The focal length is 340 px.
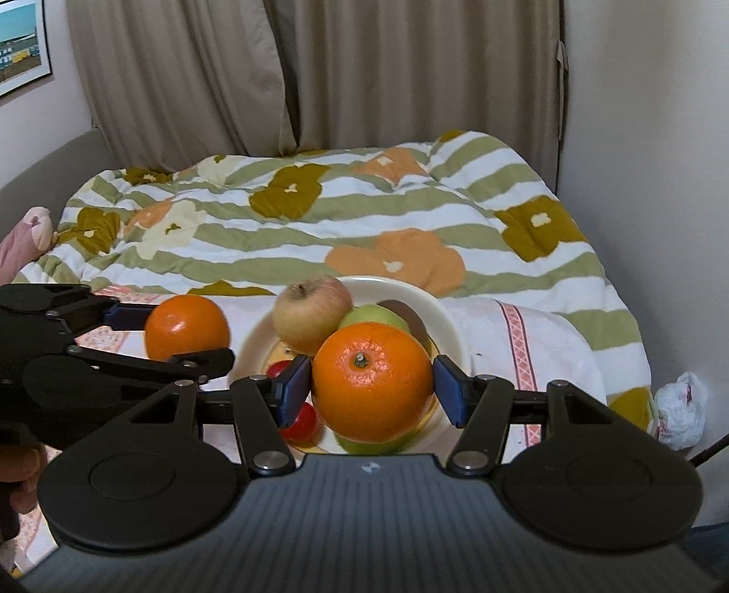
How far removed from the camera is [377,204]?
0.83 m

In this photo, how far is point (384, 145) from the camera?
1.31 m

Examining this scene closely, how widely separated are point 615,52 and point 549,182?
0.68 metres

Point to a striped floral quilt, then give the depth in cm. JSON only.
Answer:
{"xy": [319, 219], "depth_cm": 86.1}

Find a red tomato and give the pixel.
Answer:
(304, 422)

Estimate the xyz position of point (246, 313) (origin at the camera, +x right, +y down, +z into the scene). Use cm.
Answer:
(-14.0, 3.8, 37.3)

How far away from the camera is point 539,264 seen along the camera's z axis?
0.64 m

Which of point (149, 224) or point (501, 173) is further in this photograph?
point (149, 224)

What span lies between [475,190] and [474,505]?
3.167 ft

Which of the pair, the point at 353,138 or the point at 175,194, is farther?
the point at 353,138

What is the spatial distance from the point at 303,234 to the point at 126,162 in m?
1.37

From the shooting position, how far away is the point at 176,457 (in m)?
0.05

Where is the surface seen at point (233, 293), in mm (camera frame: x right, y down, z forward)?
(-289, 27, 691)

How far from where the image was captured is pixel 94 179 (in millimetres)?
1072

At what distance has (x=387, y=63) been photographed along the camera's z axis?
108.1cm

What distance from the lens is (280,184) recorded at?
1.02m

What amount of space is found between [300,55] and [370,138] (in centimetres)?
44.2

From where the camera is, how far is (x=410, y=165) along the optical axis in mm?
1077

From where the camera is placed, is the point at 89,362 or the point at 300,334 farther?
the point at 300,334
